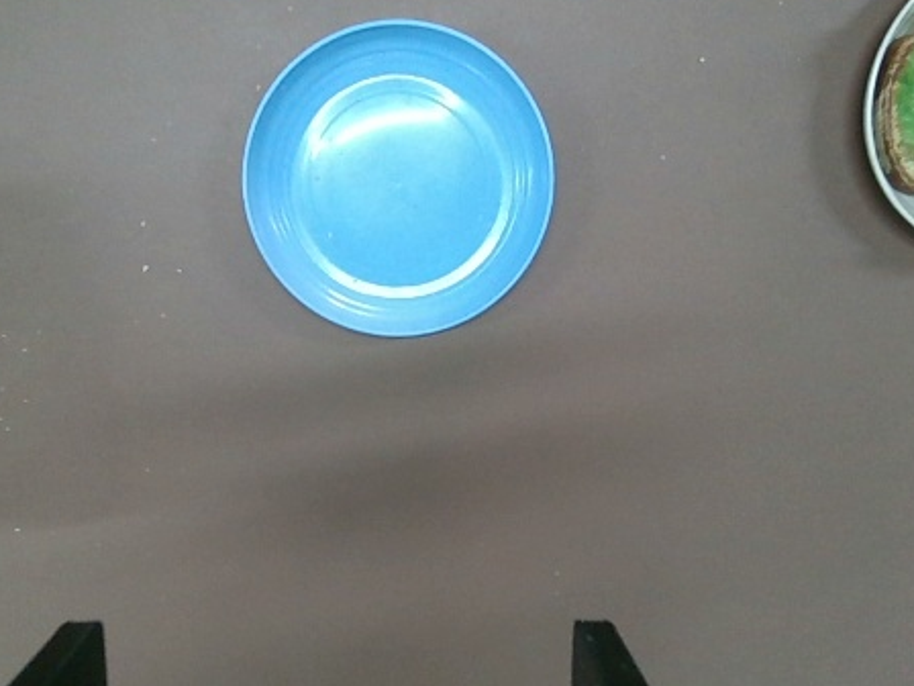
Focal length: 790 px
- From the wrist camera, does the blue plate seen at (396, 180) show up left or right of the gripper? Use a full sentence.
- To line up with the blue plate, the gripper must shift right.
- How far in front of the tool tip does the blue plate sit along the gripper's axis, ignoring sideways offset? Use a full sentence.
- Only counting the approach direction, the blue plate is forward of the fingertip plane by 14.4 in.
